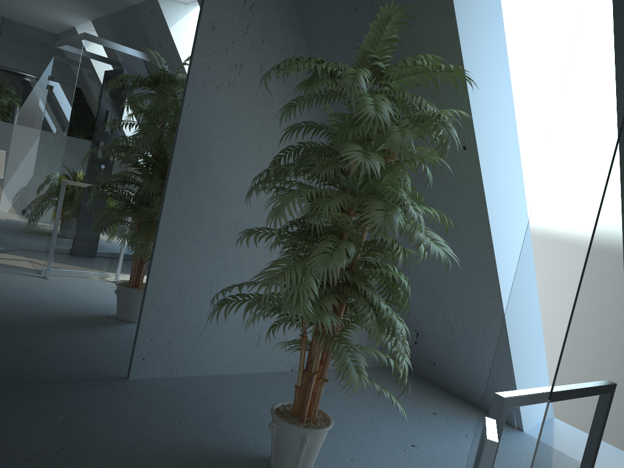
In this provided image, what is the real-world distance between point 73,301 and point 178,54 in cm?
138

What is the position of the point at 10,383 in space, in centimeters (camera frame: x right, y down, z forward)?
(-147, 73, 263)

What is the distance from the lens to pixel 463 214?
116 inches

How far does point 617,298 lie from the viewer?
629 millimetres

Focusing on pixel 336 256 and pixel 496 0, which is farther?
pixel 496 0

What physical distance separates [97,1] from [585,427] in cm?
266

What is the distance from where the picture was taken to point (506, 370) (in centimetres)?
67

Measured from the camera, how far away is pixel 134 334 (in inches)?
117

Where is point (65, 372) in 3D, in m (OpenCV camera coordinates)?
(-1.27, 0.71, 2.78)

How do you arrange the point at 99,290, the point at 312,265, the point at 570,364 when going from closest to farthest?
the point at 570,364, the point at 312,265, the point at 99,290

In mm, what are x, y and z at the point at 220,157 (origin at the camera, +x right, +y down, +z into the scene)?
(-518, -432, 3053)

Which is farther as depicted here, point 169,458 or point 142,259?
point 142,259

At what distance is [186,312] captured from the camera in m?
3.12

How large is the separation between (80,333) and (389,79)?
1.98m

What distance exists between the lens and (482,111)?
103 inches

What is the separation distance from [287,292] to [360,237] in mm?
506

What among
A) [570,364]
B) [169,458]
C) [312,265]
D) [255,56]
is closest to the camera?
[570,364]

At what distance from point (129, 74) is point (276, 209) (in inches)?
51.0

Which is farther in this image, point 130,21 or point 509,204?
point 509,204

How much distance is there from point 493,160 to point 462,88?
435 millimetres

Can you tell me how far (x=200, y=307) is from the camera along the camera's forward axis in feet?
10.4

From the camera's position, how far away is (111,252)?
9.20 feet

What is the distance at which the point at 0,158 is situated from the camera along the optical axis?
2.42m
